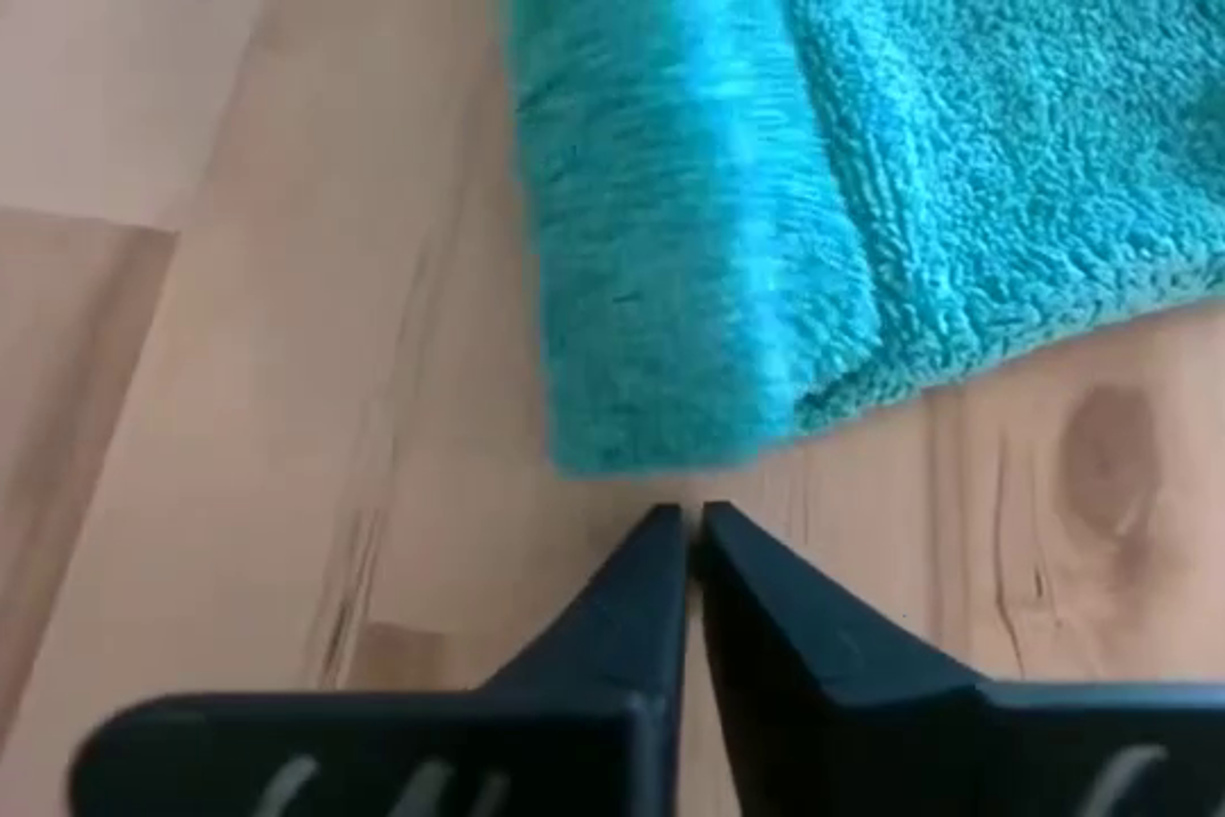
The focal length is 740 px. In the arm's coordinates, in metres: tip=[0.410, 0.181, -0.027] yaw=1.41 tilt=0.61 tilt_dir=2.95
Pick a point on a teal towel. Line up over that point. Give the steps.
Teal towel: at (867, 191)
Spot straight below the gripper: (684, 536)
Offset right in the picture: about 0.028 m
Offset up in the picture: about 0.051 m
Picture right, in the arm's axes = (cos(yaw), sin(yaw)) = (cos(1.41), sin(1.41)) = (0.160, 0.987)
Picture up, in the arm's axes = (-sin(yaw), cos(yaw)) = (-0.987, 0.160)
Move = offset right * picture right + offset up * picture up = 0.028 * (0.160, 0.987) + 0.051 * (-0.987, 0.160) = (-0.046, 0.036) m
Goal = tip + move = (0.410, 0.181) + (-0.046, 0.036) = (0.364, 0.217) m
Length of the move = sqrt((-0.046)^2 + 0.036^2) = 0.058 m
Lined up before moving (within 0.02 m)? 0.058 >= 0.02, so no
